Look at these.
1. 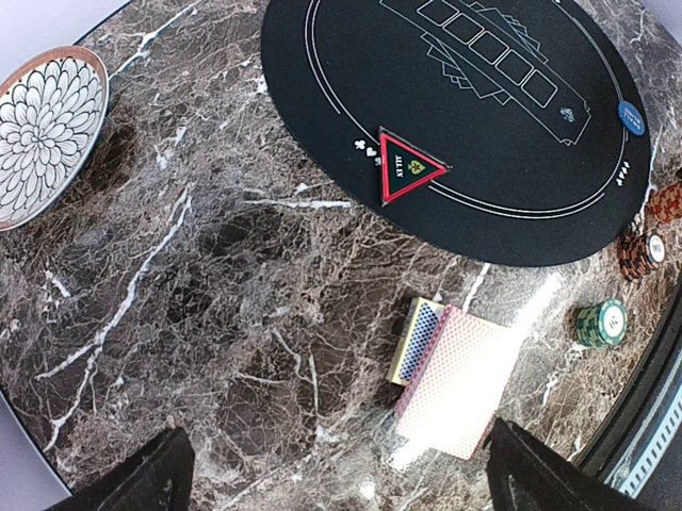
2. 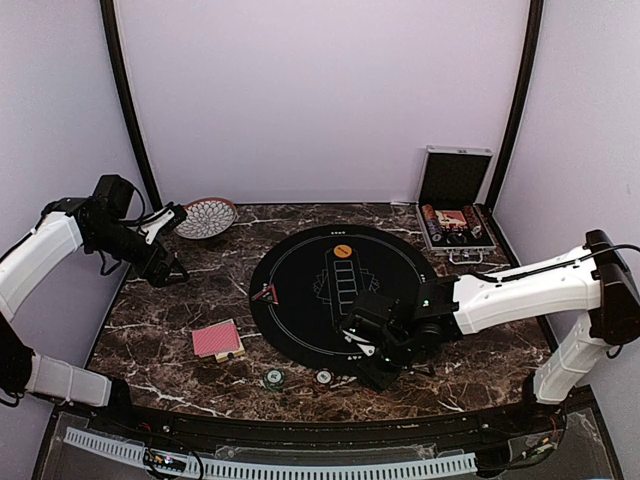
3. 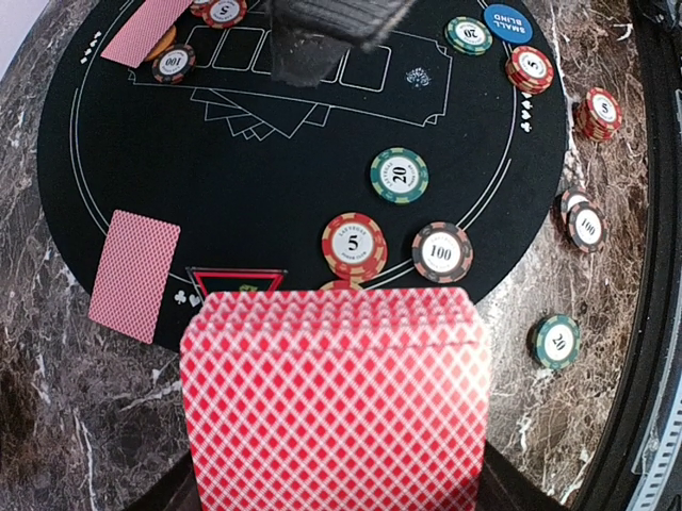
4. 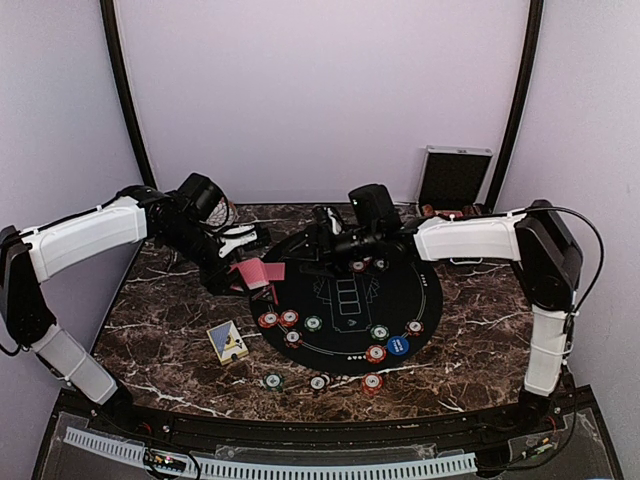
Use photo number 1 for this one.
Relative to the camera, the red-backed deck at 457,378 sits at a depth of 233 mm.
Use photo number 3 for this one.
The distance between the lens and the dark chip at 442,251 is 229 mm.
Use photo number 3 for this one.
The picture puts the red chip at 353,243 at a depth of 235 mm.
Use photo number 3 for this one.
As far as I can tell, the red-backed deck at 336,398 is 66 mm from the camera.
